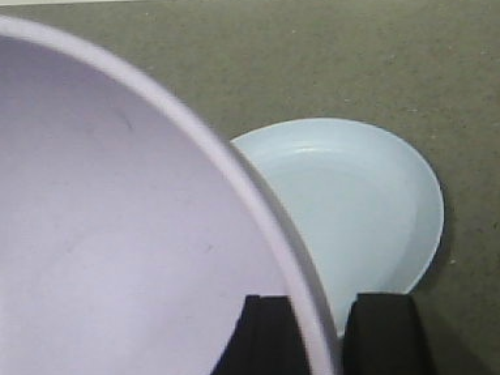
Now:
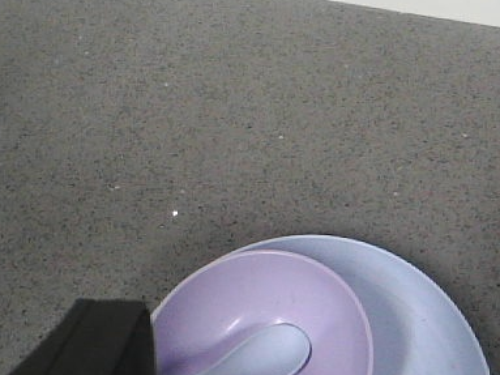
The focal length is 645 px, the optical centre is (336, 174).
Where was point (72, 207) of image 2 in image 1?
hidden
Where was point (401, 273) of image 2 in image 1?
[357, 132]
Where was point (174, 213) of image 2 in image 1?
hidden
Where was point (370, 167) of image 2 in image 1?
[323, 88]
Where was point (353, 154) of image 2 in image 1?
[309, 83]
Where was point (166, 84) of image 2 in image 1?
[151, 68]
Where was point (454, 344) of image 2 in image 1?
[405, 166]
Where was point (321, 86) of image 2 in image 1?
[276, 47]
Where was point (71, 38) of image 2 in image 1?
hidden
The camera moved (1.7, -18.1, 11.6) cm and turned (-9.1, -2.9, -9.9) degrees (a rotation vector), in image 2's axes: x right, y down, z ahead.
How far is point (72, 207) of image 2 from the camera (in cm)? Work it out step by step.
In image 1: hidden, so can't triangulate
Depth ≈ 51.0 cm
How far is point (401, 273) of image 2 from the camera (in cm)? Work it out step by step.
In image 1: (357, 132)
Lens distortion: small
Corrected for the turn = (357, 132) rotated by (9.1, 2.9, 9.9) degrees = (407, 35)
Disparity in y = 35 − 273 = -238 px
Pixels from centre = 35 − 174 = -139 px
Depth = (focal length × move down − pixels from centre × move ahead) / disparity = (645 × (-18.1) − (-139) × 11.6) / (-238) = (-11674.5 − (-1612.4)) / (-238) = -10062.1 / (-238) = 42.3 cm
